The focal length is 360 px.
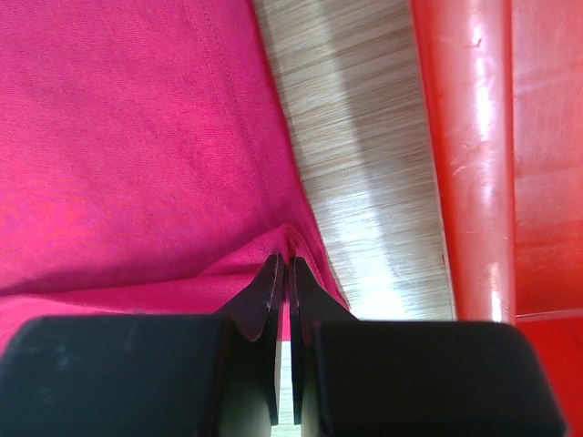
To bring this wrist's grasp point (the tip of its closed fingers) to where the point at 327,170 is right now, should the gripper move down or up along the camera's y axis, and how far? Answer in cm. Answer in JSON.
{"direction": "up", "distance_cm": 3.9}

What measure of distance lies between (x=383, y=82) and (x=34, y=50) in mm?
137

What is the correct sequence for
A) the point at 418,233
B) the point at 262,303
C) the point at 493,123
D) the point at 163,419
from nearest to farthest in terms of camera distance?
the point at 163,419
the point at 262,303
the point at 493,123
the point at 418,233

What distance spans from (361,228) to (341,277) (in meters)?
0.033

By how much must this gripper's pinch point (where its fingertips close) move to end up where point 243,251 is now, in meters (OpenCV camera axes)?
(-0.021, -0.001, 0.027)

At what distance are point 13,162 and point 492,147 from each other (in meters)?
0.210

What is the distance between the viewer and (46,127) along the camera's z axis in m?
0.158

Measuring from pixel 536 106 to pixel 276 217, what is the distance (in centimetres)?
11.1

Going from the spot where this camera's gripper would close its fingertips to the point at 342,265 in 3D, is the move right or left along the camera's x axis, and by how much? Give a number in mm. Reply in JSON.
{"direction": "right", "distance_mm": 28}

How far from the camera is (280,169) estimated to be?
0.509 ft

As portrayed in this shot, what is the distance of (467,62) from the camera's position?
0.114m

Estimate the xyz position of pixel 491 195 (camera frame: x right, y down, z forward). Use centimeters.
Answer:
(7.7, -0.9, 13.7)

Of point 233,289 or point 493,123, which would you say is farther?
point 233,289

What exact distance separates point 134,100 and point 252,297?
104 millimetres

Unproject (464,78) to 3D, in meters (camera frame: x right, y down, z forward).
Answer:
(0.057, -0.046, 0.117)

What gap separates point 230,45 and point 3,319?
22.4 cm

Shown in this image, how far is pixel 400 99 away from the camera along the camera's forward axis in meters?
0.135

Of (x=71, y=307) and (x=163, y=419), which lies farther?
(x=71, y=307)

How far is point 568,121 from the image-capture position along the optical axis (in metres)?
0.130

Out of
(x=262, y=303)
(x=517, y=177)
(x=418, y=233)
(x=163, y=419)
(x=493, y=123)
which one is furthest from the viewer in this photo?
(x=418, y=233)

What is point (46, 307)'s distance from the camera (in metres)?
0.210

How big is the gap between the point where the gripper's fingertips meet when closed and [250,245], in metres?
0.030

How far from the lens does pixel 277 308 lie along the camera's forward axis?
0.284 ft

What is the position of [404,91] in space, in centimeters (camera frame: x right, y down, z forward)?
(4.2, -4.8, 13.3)

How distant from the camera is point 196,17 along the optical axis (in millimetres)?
127

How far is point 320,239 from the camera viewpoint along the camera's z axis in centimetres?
17.5
